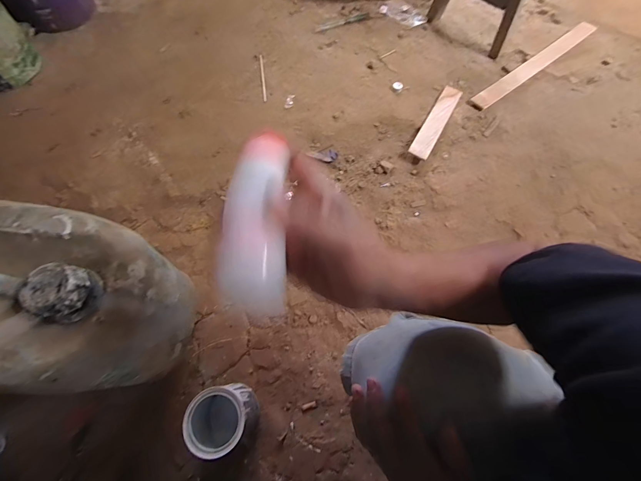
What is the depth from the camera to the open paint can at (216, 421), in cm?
59.8
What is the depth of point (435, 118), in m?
0.980
